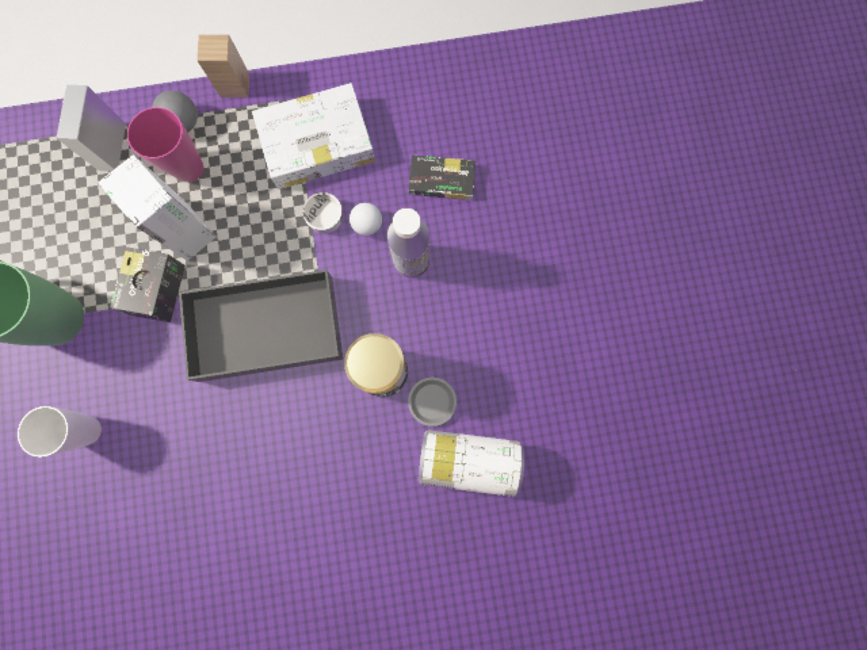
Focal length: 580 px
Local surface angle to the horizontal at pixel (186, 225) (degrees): 90
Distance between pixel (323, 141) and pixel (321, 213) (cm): 9
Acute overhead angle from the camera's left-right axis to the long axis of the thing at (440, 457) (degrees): 7
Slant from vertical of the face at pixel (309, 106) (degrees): 90
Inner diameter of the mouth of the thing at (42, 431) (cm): 5
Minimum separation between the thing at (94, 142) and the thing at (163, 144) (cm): 6
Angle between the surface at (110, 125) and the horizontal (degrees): 90
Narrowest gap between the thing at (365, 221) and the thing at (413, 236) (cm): 3
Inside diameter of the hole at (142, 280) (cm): 3
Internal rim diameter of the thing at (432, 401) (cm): 6
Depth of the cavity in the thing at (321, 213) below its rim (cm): 2
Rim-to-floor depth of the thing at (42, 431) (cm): 8
